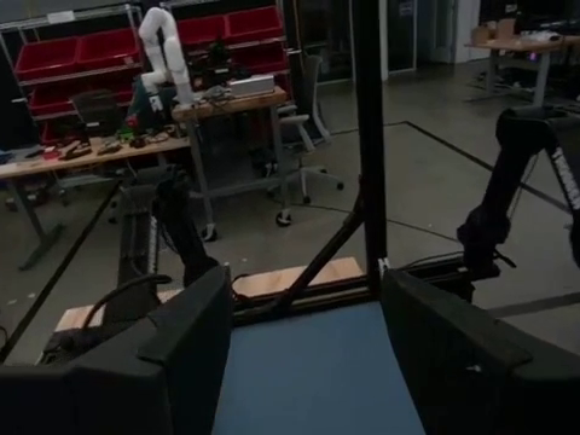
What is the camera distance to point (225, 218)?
3.33m

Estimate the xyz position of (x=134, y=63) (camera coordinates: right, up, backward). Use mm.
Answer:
(-1402, 1388, -3462)

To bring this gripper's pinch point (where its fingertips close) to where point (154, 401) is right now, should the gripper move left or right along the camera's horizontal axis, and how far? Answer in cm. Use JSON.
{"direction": "left", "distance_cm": 2.5}

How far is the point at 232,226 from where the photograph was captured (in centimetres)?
315.9

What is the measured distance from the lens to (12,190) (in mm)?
2903

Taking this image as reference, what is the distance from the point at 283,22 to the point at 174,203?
13.523 feet

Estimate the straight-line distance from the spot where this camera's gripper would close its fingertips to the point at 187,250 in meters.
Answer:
0.63

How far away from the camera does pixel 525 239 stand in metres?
2.56

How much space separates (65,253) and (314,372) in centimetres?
296.2

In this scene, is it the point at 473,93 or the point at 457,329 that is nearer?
the point at 457,329

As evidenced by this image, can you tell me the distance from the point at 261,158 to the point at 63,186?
2.25 metres

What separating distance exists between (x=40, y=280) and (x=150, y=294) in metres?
2.80

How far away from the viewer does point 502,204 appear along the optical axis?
81.2 cm

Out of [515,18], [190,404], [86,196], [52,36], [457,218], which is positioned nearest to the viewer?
[190,404]

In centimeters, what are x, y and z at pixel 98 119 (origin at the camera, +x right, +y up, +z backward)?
(-152.1, 78.1, -303.2)

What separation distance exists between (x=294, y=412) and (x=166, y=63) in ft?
7.74

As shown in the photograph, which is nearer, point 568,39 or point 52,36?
point 52,36

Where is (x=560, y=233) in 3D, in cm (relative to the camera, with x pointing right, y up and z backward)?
(174.3, -10.6, -257.1)

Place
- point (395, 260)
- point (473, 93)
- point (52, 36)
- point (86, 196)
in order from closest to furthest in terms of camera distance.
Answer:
point (395, 260) < point (52, 36) < point (86, 196) < point (473, 93)

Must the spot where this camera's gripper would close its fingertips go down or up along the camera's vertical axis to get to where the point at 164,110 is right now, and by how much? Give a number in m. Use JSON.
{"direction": "up", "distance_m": 0.740}

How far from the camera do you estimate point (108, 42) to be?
3481 millimetres

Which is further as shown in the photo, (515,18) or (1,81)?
(515,18)

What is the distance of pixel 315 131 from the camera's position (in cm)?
329.5

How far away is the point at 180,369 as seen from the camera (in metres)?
0.06

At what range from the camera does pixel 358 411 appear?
63.3 cm

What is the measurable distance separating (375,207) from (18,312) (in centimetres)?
259.9

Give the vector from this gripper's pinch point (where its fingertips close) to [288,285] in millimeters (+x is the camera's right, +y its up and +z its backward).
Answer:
(-12, -145, -835)
